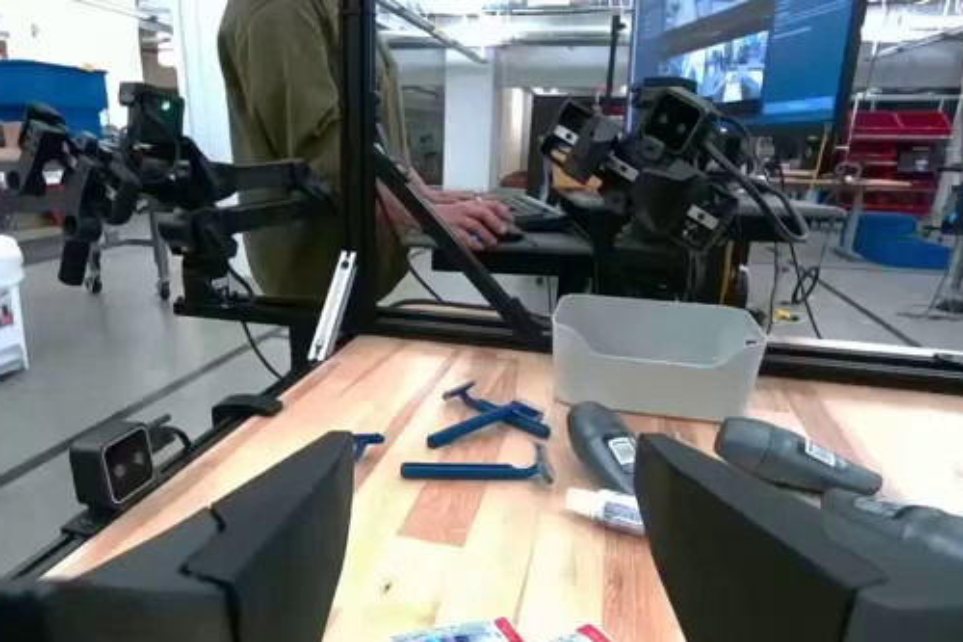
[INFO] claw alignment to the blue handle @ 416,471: 2.7 centimetres to the left, 20.0 centimetres down
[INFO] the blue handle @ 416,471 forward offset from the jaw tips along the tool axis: 32.0 centimetres
